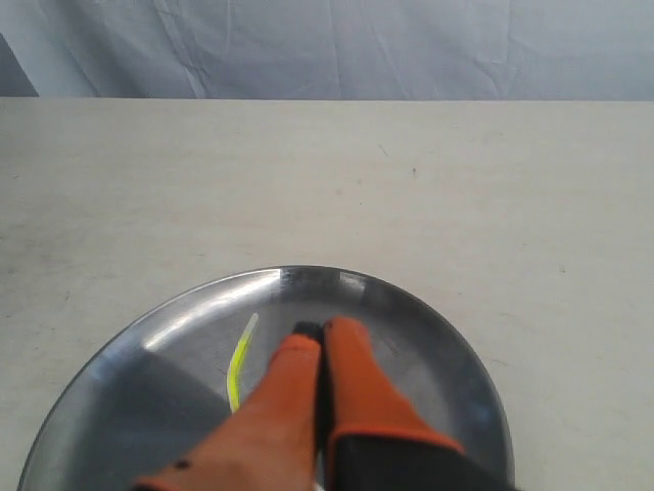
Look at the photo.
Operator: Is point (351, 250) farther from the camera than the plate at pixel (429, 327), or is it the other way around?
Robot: point (351, 250)
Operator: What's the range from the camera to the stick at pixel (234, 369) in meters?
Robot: 0.329
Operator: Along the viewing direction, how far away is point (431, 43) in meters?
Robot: 0.725
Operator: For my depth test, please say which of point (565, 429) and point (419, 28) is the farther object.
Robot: point (419, 28)
